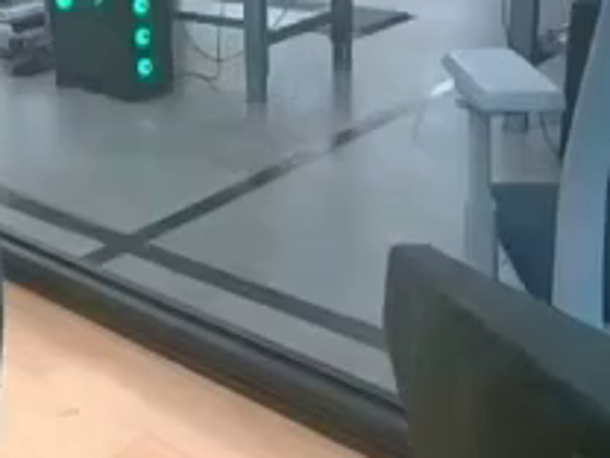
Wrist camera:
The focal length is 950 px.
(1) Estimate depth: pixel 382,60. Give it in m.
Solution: That's 3.88m.
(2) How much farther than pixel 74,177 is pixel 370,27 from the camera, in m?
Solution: Roughly 1.40m.
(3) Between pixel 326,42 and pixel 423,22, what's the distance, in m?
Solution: Just about 0.46m.
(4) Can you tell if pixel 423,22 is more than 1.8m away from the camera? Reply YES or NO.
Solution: YES
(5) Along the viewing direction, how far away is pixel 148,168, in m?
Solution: The camera is 2.88m from pixel 148,168.
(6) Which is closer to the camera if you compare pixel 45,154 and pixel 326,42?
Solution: Going with pixel 45,154.
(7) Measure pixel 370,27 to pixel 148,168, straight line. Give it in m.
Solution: Around 1.67m.
